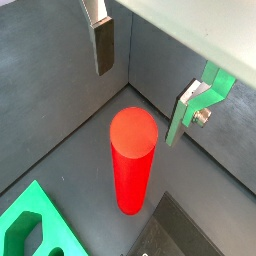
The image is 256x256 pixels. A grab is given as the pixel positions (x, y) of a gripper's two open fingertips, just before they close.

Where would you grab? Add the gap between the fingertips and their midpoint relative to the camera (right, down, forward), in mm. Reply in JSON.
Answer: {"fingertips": [[103, 147], [163, 154]], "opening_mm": 71, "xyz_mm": [10, 20, 186]}

